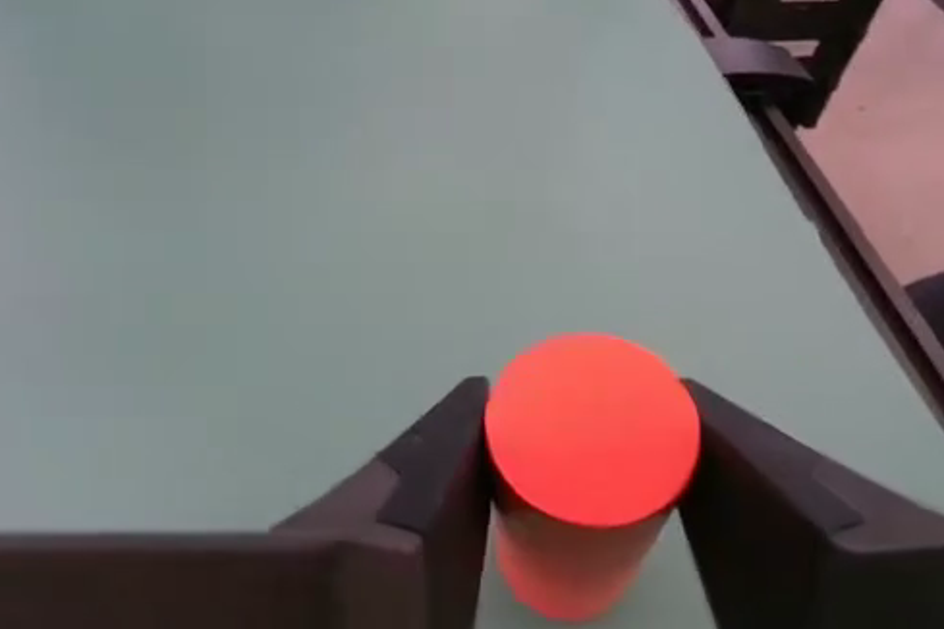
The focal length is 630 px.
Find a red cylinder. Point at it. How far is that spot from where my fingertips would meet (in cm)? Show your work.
Where the fingertips would meet: pixel (578, 416), depth ≈ 11.0 cm
Red cylinder: pixel (589, 410), depth ≈ 8.9 cm
Ahead = object depth - fingertip depth = 8.9 - 11.0 = -2.1 cm
Right of the fingertips ≈ 0.0 cm
Down from the fingertips ≈ -0.4 cm
Straight-line distance = sqrt(ahead^2 + right^2 + down^2) = sqrt((-2.1)^2 + 0.0^2 + (-0.4)^2) = 2.1 cm
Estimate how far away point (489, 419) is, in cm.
8.7
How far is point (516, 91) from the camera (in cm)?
22.3
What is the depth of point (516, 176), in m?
0.196
